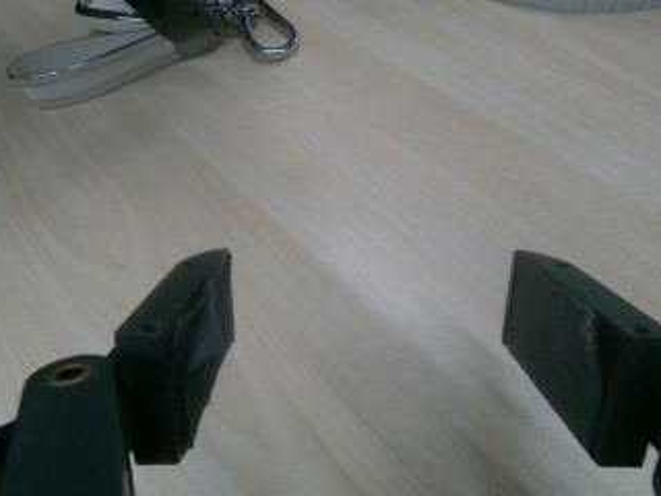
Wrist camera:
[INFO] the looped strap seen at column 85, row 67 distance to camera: 7.6 inches.
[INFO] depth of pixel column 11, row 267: 6.4 inches.
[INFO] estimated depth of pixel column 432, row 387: 4.8 inches.
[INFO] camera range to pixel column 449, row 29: 7.4 inches.
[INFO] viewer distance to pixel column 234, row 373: 5.2 inches.
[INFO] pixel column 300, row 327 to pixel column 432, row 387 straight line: 1.6 inches.
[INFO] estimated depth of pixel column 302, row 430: 4.8 inches.
